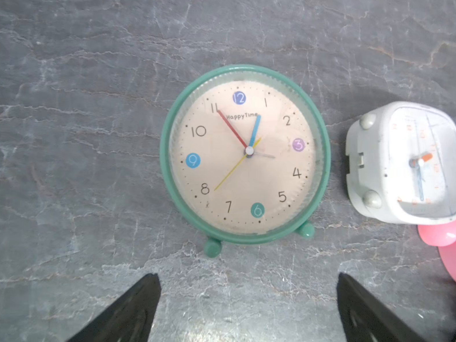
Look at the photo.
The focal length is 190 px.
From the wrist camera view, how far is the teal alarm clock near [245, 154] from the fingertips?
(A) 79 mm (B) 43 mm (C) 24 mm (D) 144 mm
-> (A)
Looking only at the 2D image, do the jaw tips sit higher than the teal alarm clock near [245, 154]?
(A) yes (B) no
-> (B)
